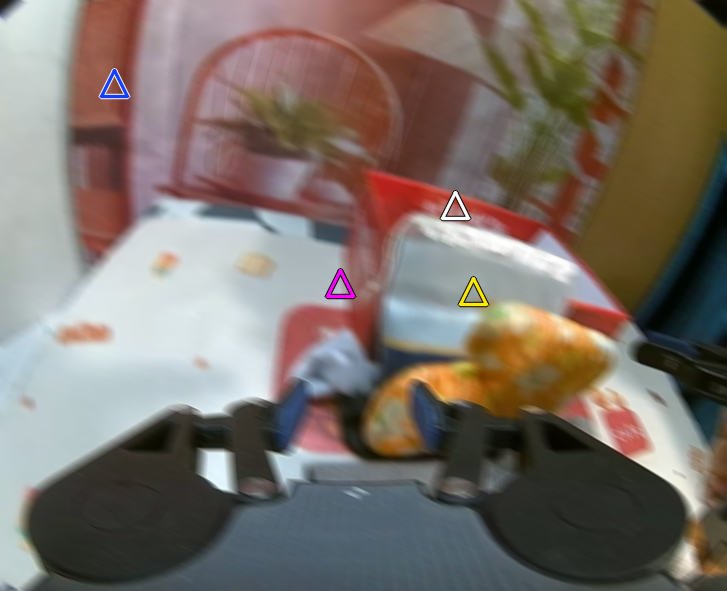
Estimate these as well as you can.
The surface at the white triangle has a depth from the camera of 43 centimetres.
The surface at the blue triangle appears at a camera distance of 43 centimetres.
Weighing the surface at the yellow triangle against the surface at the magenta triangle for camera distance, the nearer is the surface at the yellow triangle.
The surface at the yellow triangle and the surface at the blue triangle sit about 72 centimetres from each other.
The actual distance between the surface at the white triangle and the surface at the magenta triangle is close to 19 centimetres.
